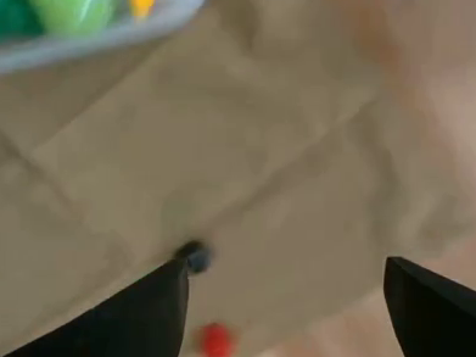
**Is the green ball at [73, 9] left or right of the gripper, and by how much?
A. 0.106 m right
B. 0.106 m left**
B

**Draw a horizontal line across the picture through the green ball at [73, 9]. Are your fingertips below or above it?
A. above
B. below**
B

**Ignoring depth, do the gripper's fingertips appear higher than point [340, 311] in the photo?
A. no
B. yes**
B

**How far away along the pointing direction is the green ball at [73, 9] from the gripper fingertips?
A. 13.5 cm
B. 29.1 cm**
A

